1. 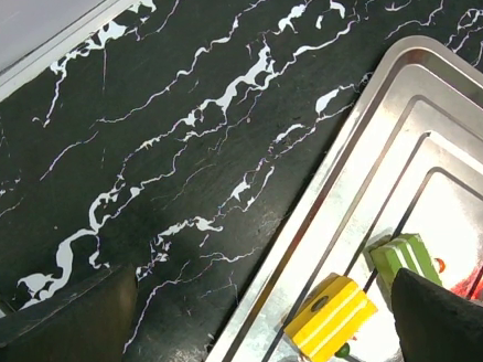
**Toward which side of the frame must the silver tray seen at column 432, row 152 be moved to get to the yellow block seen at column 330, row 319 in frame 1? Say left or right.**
left

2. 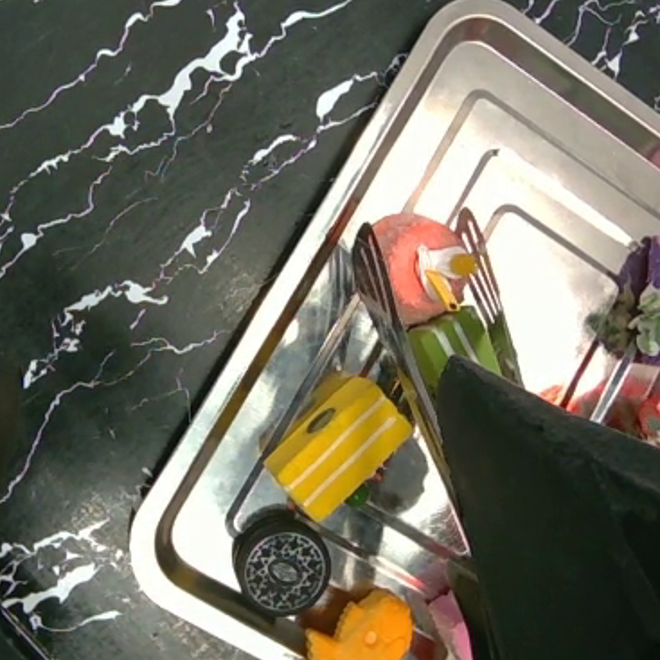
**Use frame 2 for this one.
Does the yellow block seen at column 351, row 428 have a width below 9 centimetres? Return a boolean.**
true

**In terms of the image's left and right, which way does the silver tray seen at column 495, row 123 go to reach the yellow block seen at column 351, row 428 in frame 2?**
left

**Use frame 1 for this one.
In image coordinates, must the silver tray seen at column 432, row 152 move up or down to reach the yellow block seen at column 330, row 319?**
down

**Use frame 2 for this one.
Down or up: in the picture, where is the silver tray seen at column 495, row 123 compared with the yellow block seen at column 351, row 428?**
up

